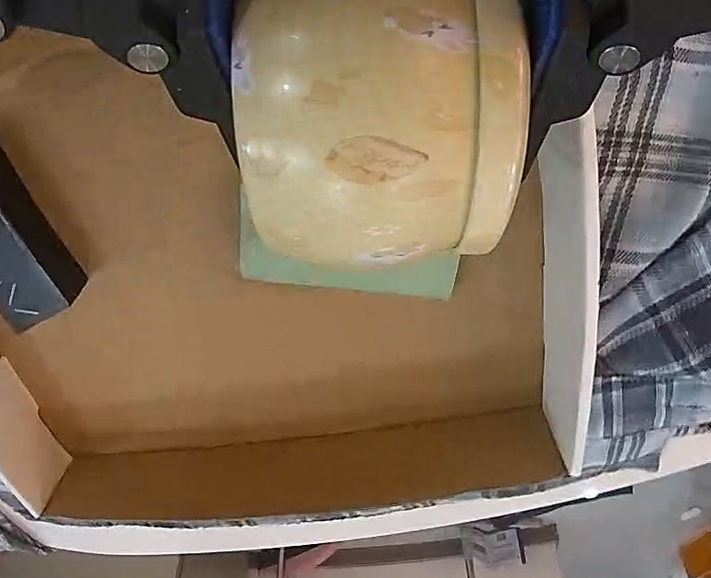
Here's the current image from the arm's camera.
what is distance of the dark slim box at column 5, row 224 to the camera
Approximately 16.6 centimeters.
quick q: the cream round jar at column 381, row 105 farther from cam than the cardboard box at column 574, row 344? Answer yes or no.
No.
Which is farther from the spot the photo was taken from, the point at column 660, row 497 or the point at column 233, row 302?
The point at column 660, row 497.
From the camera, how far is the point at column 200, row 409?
Approximately 22.9 centimeters.
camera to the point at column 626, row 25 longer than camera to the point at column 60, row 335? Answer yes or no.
No.
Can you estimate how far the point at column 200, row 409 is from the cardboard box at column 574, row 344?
Approximately 15.2 centimeters.
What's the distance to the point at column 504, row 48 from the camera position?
Approximately 7.8 centimeters.
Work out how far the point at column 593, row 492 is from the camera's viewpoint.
Approximately 27.4 centimeters.
